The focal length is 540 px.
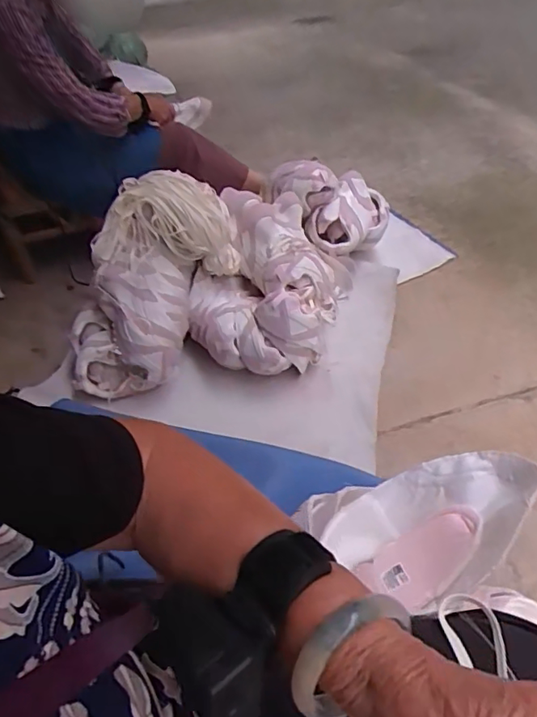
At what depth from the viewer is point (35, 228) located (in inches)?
56.77

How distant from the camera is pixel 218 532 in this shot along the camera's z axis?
29.1 cm

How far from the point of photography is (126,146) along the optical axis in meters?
1.376

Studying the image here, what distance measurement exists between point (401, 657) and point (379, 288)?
119.6cm

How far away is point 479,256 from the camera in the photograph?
153.4 centimetres

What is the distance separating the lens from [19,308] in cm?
148.0

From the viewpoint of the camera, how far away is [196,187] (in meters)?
1.172

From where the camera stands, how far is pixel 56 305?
147.2 centimetres

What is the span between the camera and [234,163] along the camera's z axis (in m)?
1.551

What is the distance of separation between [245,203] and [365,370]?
18.19 inches

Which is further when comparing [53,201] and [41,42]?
[53,201]

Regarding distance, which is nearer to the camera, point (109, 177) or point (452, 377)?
point (452, 377)

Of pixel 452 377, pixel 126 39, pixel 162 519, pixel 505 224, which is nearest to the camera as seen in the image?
pixel 162 519

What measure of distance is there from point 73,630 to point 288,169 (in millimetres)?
1229

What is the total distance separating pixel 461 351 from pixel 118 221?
2.616 feet

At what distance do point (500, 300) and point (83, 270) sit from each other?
1.097 meters

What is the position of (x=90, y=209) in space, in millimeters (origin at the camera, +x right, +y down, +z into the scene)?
(-453, -381, 1385)

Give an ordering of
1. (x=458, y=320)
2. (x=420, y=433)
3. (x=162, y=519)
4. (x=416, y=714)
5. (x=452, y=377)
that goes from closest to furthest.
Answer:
1. (x=416, y=714)
2. (x=162, y=519)
3. (x=420, y=433)
4. (x=452, y=377)
5. (x=458, y=320)

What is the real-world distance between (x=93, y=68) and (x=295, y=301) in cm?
86.7

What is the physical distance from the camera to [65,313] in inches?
56.73

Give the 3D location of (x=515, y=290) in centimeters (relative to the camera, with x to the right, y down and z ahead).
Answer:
(63.6, -17.4, 139.5)

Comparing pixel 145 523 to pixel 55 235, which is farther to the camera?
pixel 55 235

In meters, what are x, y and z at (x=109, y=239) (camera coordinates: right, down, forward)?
(-0.325, -0.244, 1.110)
